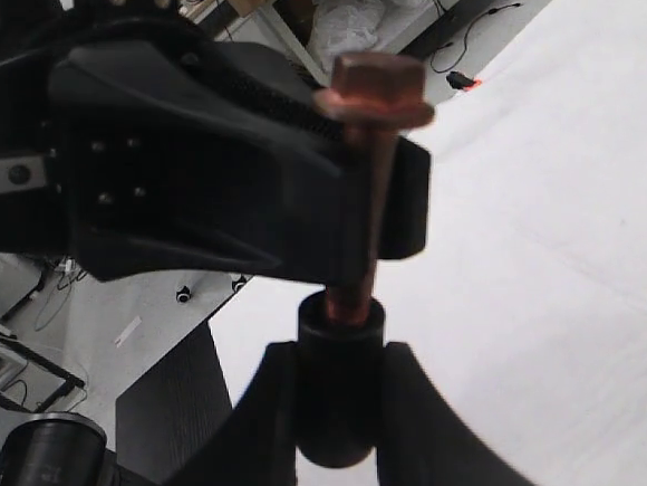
Tell me the distance from the camera to point 39,279.
A. 3.427 m B. 12.266 m C. 6.484 m

A

camera to point 474,15 distance pls
A. 2.171 m B. 1.164 m

A

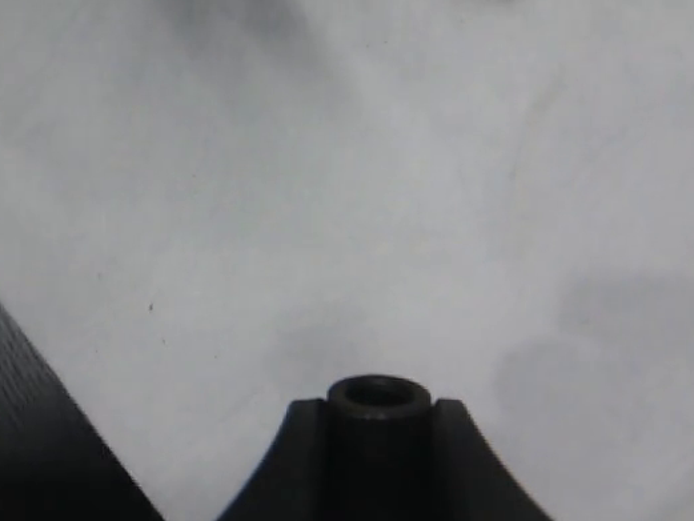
Tell me the distance from the camera to point 509,449.
A. 2.976 m B. 1.361 m C. 0.285 m D. 0.622 m

C

camera to point 388,335 distance pls
A. 0.873 m B. 0.163 m C. 0.285 m D. 0.498 m

C

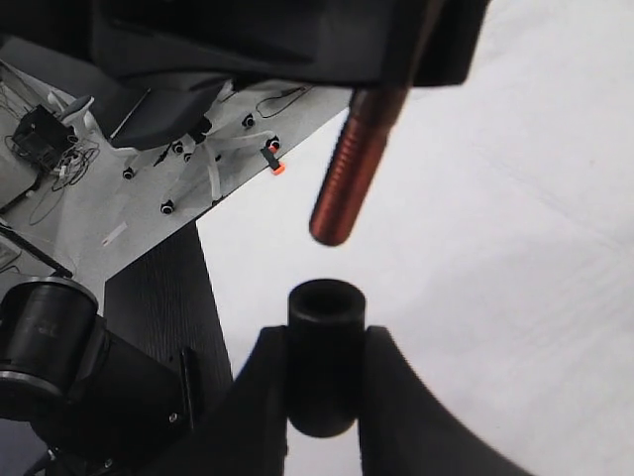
Tell me the distance from the camera to point 335,105.
A. 1.979 m B. 4.329 m

A

camera to point 548,170 distance pls
A. 0.395 m B. 0.846 m C. 1.811 m D. 3.877 m

A

